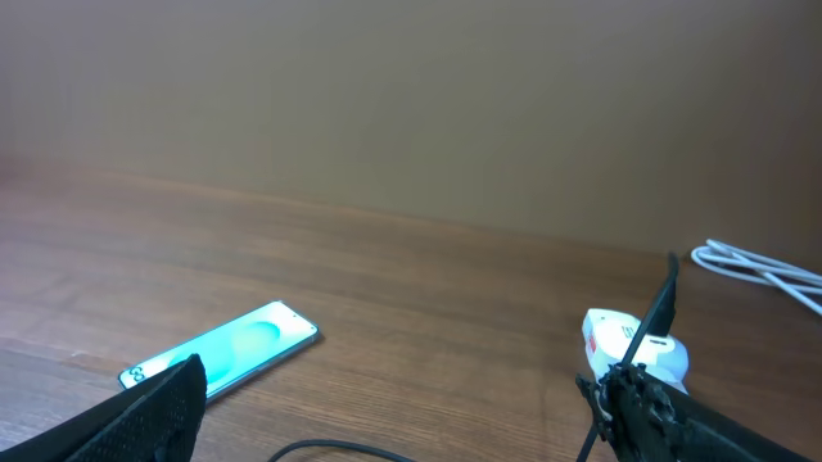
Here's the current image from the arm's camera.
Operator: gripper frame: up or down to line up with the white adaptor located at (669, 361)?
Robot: Down.
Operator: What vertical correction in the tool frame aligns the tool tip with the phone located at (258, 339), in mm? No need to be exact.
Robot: Down 164 millimetres.
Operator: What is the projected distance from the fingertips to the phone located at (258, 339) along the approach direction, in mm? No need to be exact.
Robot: ~215 millimetres.
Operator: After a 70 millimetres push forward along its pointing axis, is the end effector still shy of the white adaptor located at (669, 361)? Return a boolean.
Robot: True
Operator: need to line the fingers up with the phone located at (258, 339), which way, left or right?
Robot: Left.
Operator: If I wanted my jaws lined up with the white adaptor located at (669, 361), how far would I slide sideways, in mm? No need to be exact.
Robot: Right 196 millimetres.
